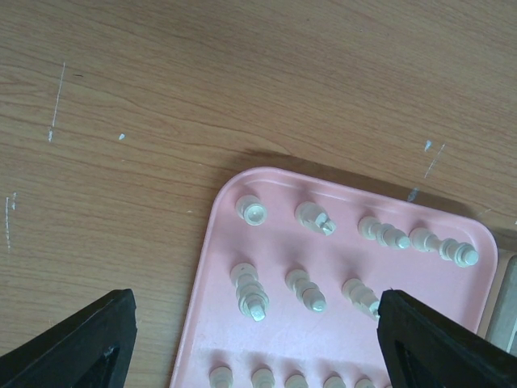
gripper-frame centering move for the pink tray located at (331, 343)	Right: 6 cm and down: 13 cm
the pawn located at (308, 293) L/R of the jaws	Right
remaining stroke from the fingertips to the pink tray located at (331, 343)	9 cm
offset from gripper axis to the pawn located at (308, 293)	Right: 3 cm and down: 6 cm
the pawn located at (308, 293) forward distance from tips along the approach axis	8 cm
